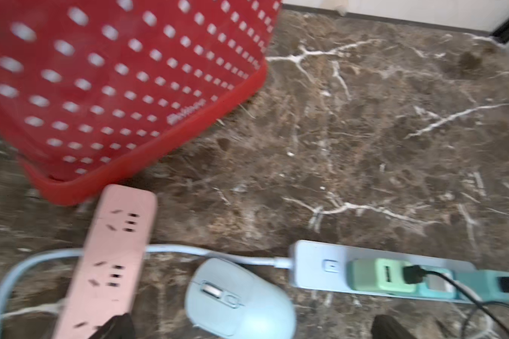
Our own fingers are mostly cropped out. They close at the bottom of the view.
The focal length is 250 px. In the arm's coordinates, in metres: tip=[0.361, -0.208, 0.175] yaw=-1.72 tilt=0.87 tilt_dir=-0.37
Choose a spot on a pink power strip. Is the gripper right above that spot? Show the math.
Pink power strip: at (101, 292)
Where the gripper would land: (209, 309)
Error right in the picture ≈ -0.086 m
Error up in the picture ≈ 0.013 m
Picture right, in the arm's axes = (cos(yaw), sin(yaw)) = (cos(-1.72), sin(-1.72)) = (-0.149, -0.989)
Picture up, in the arm's axes = (-sin(yaw), cos(yaw)) = (0.989, -0.149)
Move = error right × picture right + error up × picture up = -0.086 × (-0.149, -0.989) + 0.013 × (0.989, -0.149) = (0.026, 0.083) m
New position = tip + move = (0.361, -0.208) + (0.026, 0.083) = (0.387, -0.125) m
Distance to move = √(0.026² + 0.083²) = 0.087 m
Lined up (within 0.02 m)? 0.087 ≥ 0.02, so no
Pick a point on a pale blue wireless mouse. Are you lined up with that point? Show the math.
Pale blue wireless mouse: at (236, 306)
Where the gripper would land: (209, 309)
Error right in the picture ≈ 0.023 m
Error up in the picture ≈ 0.002 m
Picture right, in the arm's axes = (cos(yaw), sin(yaw)) = (cos(-1.72), sin(-1.72)) = (-0.149, -0.989)
Picture up, in the arm's axes = (-sin(yaw), cos(yaw)) = (0.989, -0.149)
Move = error right × picture right + error up × picture up = 0.023 × (-0.149, -0.989) + 0.002 × (0.989, -0.149) = (-0.001, -0.023) m
New position = tip + move = (0.361, -0.208) + (-0.001, -0.023) = (0.360, -0.231) m
Distance to move = √((-0.001)² + (-0.023)²) = 0.023 m
Lined up (within 0.02 m)? 0.023 ≥ 0.02, so no
